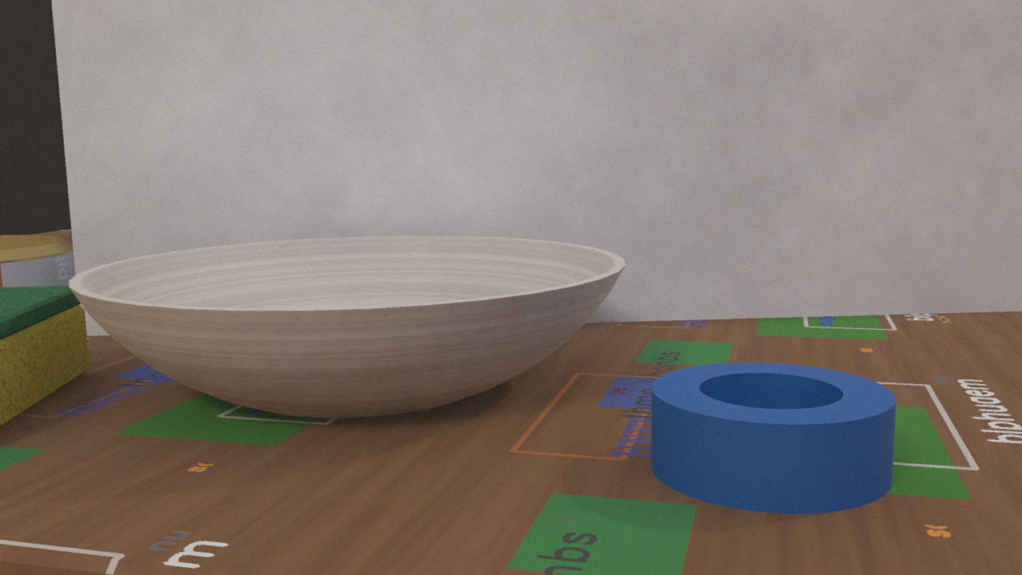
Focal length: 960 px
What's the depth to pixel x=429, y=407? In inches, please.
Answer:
10.8 in
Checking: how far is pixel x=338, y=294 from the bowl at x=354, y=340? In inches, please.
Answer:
5.7 in
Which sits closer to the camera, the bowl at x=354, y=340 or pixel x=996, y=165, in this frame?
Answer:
the bowl at x=354, y=340
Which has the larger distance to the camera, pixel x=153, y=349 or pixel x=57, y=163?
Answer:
pixel x=57, y=163
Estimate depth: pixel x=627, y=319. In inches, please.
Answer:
15.9 in
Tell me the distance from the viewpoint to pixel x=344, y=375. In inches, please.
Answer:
9.3 in
